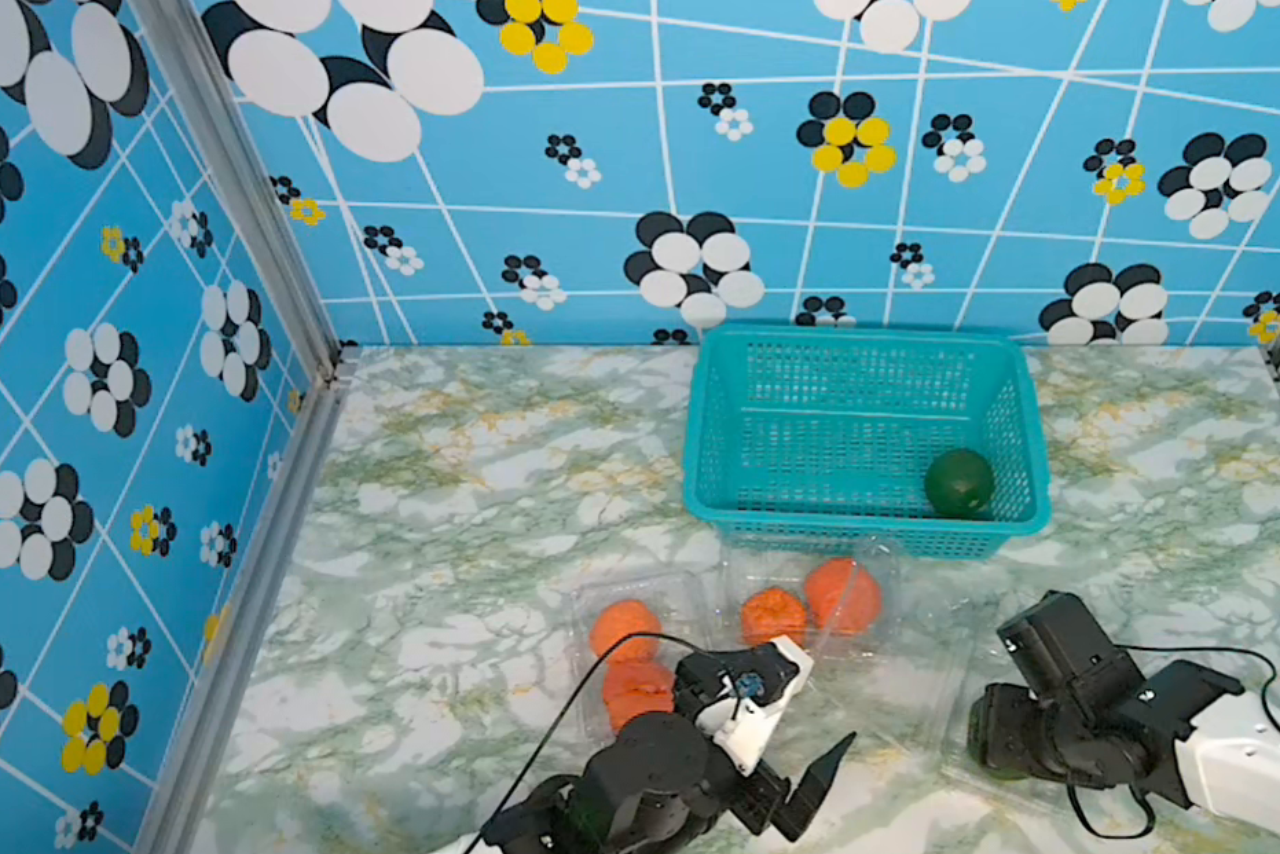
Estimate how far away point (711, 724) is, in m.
0.715
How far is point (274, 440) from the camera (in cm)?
117.5
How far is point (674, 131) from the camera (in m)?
1.044
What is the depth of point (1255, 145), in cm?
104.5
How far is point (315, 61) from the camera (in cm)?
97.4
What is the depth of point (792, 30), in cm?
95.7
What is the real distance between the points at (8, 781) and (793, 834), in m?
0.586
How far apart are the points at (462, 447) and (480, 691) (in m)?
0.306
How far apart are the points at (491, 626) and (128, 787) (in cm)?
34.1
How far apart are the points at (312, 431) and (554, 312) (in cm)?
32.1
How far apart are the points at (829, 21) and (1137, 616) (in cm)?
65.0
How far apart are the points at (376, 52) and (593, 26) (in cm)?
21.2
